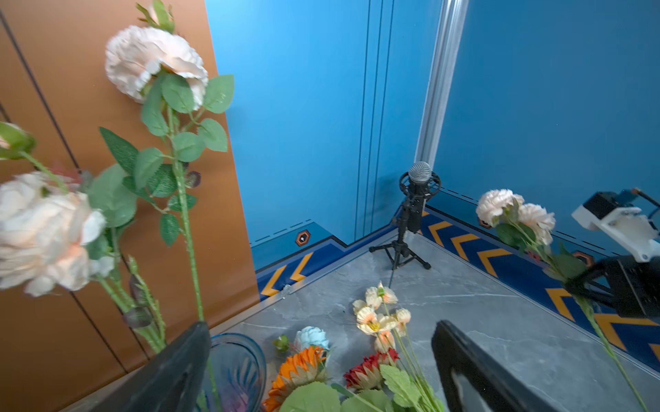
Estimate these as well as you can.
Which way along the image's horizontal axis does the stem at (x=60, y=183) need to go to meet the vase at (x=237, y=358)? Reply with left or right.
right
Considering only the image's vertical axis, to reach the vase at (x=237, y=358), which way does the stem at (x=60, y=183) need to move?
down
